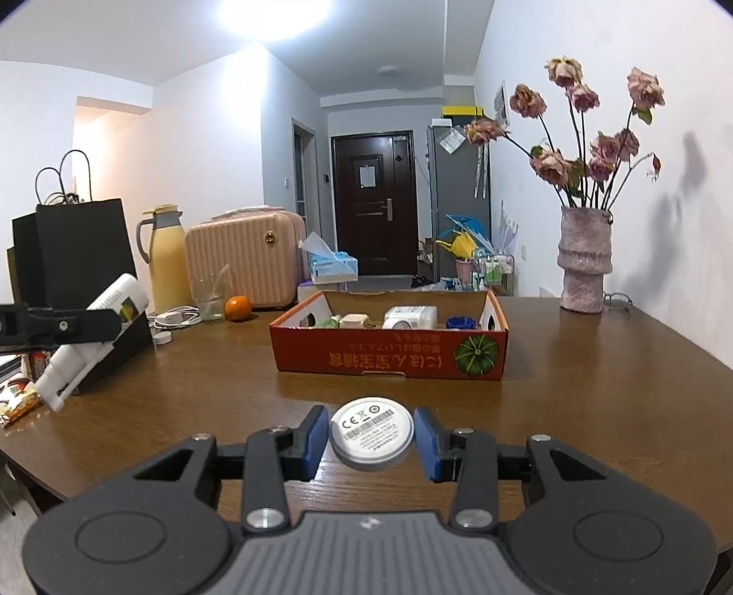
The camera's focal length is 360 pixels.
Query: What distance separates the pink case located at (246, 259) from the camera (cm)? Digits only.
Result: 81.1
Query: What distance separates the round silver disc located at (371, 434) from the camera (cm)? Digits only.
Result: 13.7
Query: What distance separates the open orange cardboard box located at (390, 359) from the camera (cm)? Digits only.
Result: 45.7
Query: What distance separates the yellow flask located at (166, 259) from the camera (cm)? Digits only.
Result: 85.6
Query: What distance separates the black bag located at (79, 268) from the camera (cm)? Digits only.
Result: 47.3
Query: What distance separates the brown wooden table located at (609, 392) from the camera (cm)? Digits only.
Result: 36.6
